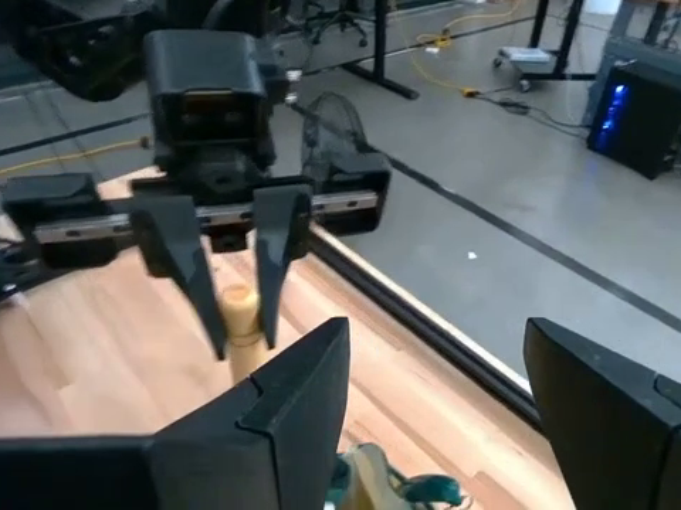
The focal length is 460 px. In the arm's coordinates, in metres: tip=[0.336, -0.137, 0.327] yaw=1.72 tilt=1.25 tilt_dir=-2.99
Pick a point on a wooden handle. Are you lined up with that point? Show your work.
Wooden handle: pixel (240, 299)
Going straight down, the gripper lands: below the picture
Error right in the picture ~ -0.082 m
Error up in the picture ~ 0.072 m
Picture right, in the arm's axes = (cos(yaw), sin(yaw)) = (cos(1.72), sin(1.72)) = (-0.149, 0.989)
Picture up, in the arm's axes = (-sin(yaw), cos(yaw)) = (-0.989, -0.149)
Move = error right * picture right + error up * picture up = -0.082 * (-0.149, 0.989) + 0.072 * (-0.989, -0.149) = (-0.059, -0.092) m
New position = tip + move = (0.336, -0.137) + (-0.059, -0.092) = (0.277, -0.229) m
Distance to move = sqrt((-0.059)**2 + (-0.092)**2) = 0.109 m
Lined up (within 0.02 m)? 0.109 >= 0.02, so no
